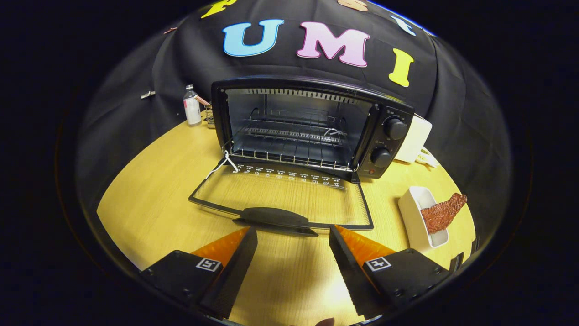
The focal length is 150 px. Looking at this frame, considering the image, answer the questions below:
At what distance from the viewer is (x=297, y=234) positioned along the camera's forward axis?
181 mm

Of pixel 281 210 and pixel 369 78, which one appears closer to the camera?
pixel 281 210

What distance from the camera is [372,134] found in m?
0.213

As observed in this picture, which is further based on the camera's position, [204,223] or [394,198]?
[394,198]

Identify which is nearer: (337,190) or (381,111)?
(381,111)

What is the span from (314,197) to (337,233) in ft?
0.407

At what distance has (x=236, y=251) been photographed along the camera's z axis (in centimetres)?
8.9

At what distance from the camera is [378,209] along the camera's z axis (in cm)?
22.1

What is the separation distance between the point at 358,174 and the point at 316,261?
0.197 metres

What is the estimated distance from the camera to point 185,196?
0.226 meters

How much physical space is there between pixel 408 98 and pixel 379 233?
0.908 metres

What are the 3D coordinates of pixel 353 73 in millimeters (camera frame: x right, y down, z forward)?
(312, -519, 565)

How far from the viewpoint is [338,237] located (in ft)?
0.373

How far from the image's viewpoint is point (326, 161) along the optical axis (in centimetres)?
27.1

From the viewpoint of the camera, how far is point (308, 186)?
266 millimetres

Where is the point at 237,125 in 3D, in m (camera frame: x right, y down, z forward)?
(-0.109, -0.090, 0.288)

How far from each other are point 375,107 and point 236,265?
0.265 m
